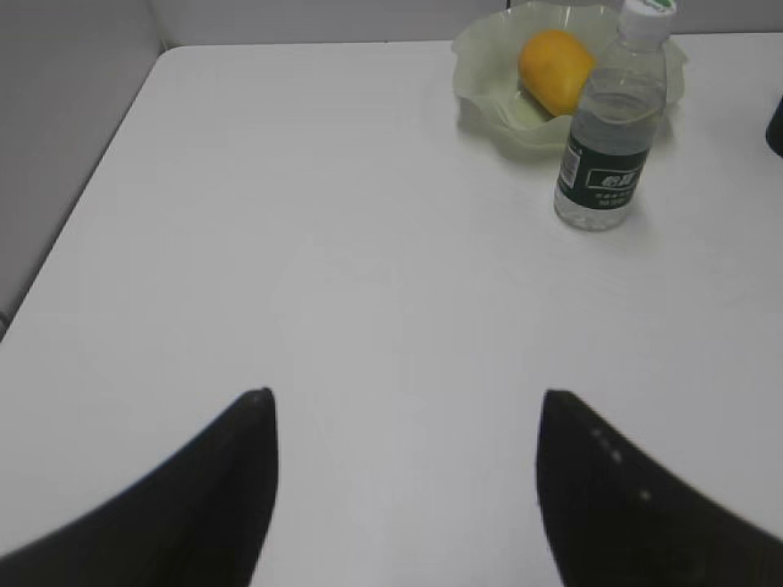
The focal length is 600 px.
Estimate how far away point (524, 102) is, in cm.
59.1
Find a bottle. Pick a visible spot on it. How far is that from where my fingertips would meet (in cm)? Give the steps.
Where the fingertips would meet: pixel (404, 450), depth: about 12.0 cm
Bottle: pixel (620, 107), depth: about 39.6 cm
Forward = object depth - fingertip depth = 39.6 - 12.0 = 27.6 cm
Right of the fingertips: about 14.7 cm
Down from the fingertips: about -14.4 cm
Straight-line distance = sqrt(forward^2 + right^2 + down^2) = sqrt(27.6^2 + 14.7^2 + (-14.4)^2) = 34.4 cm
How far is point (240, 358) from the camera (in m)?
0.404
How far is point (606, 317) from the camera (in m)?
0.417
